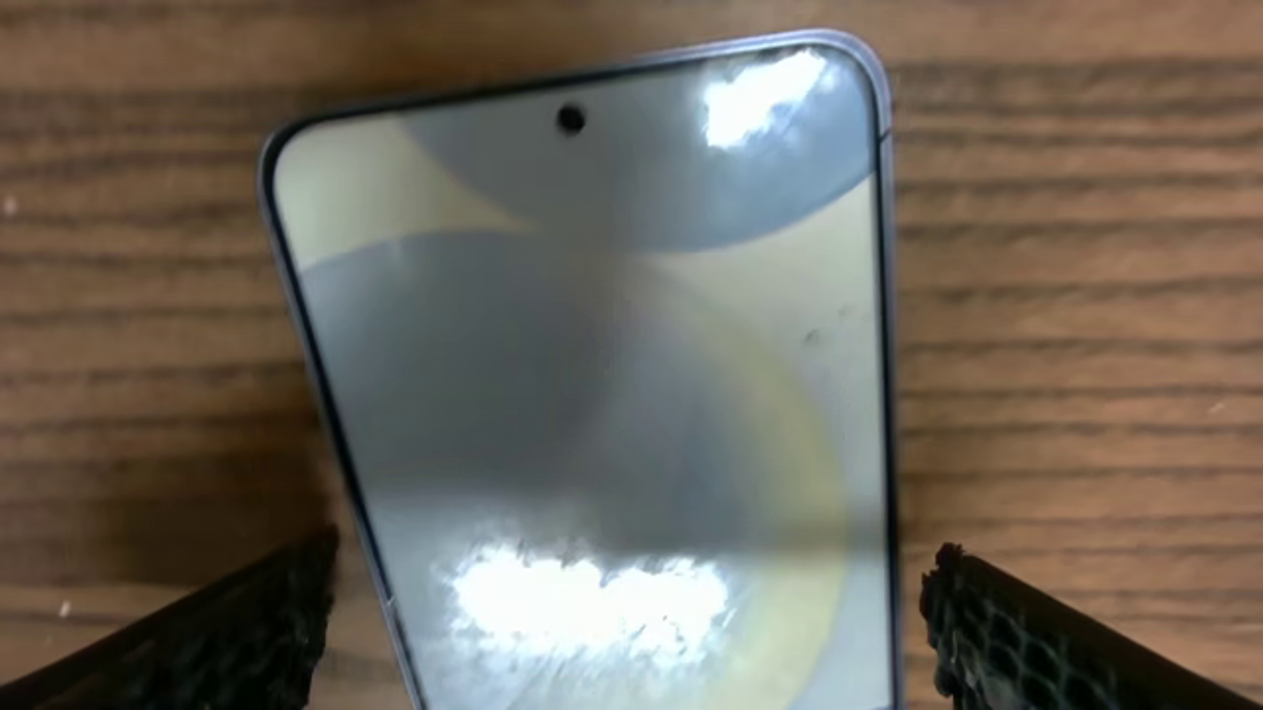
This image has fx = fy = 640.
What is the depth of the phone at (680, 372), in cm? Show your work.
Actual span ≈ 7.7 cm
Endpoints: (313, 379), (890, 369)
Apparent span = √((890 − 313)² + (379 − 369)²) = 577 px
Distance from the camera = focal length × actual span / apparent span = 640 × 7.7 / 577 = 8.5 cm
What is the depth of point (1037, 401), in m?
0.100
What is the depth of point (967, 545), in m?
0.106
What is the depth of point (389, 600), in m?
0.093
